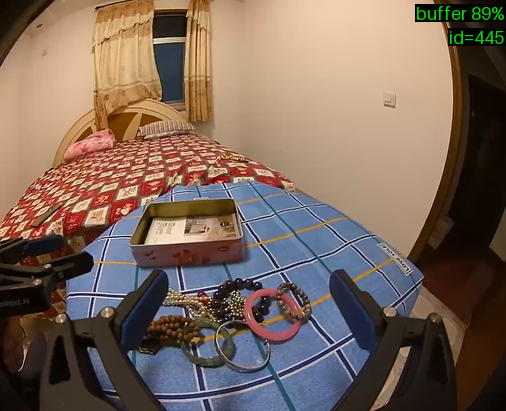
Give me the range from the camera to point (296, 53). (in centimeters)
about 124.2 cm

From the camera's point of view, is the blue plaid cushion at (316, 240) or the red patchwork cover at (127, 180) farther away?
the red patchwork cover

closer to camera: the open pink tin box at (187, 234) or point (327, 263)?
point (327, 263)

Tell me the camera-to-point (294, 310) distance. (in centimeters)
about 23.0 cm

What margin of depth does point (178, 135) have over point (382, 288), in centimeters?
about 155.0 cm

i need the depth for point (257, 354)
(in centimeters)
about 18.2 cm

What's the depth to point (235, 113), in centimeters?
about 240.7 cm

